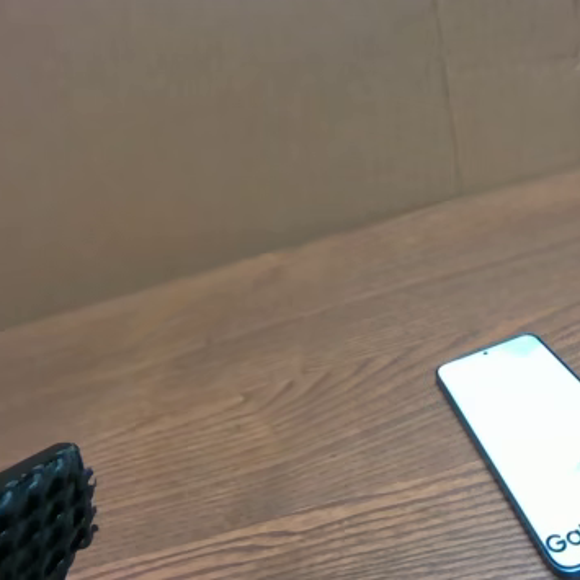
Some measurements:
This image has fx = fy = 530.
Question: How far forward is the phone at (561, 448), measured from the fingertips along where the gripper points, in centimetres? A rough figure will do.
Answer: 15 cm.

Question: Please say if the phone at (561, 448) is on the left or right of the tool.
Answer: Right.

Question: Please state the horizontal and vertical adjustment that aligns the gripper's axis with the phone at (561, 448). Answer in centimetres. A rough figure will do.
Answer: Right by 12 cm and down by 13 cm.

